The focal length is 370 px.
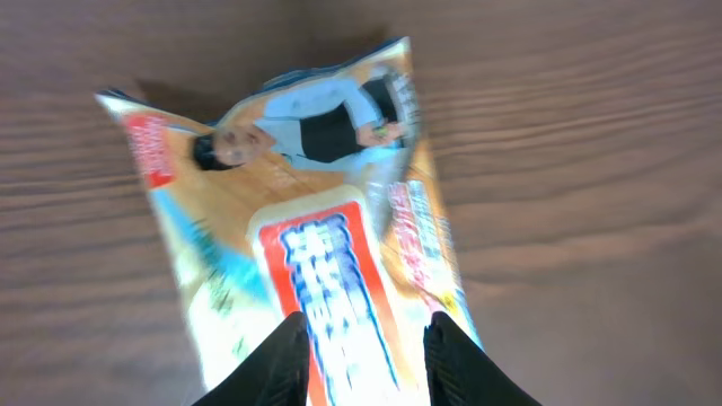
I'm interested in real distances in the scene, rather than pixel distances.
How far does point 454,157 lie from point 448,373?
0.468 ft

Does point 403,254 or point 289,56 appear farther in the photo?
point 289,56

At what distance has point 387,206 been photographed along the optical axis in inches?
5.75

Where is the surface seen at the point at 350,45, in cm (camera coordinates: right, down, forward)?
(-0.7, -8.0, 18.4)

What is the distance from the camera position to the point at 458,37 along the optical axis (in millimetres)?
197

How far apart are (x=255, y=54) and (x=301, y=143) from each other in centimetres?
6.9

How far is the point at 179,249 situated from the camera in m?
0.132

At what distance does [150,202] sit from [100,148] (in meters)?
0.031

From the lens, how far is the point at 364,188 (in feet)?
0.475

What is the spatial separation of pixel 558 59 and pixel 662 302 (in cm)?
15.9

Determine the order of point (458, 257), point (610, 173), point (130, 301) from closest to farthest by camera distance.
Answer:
1. point (130, 301)
2. point (458, 257)
3. point (610, 173)

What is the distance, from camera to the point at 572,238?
0.207 m

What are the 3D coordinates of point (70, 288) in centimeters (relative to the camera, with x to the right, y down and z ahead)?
(-12.4, 3.6, 15.3)

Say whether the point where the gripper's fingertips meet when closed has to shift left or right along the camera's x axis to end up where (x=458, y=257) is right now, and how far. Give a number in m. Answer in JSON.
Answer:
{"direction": "right", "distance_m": 0.050}

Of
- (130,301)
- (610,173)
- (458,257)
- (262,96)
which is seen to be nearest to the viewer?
(262,96)

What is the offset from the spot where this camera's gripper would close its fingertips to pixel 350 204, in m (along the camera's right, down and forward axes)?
(-0.004, -0.033, 0.049)

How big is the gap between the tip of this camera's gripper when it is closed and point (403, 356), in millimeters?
59

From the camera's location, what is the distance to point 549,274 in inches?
7.99

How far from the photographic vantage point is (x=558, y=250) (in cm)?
20.5

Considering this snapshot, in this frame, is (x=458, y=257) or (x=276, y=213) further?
(x=458, y=257)

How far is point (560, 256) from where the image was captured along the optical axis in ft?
0.672

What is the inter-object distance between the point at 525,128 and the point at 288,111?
0.137 meters

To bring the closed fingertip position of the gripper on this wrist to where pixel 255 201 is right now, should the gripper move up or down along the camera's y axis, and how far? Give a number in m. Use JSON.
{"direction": "up", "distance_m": 0.035}

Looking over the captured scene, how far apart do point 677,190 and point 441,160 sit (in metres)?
0.158

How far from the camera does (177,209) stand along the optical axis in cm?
13.0

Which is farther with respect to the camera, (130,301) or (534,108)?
(534,108)

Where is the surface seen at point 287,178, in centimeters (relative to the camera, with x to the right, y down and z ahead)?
(-2.8, -0.9, 13.6)
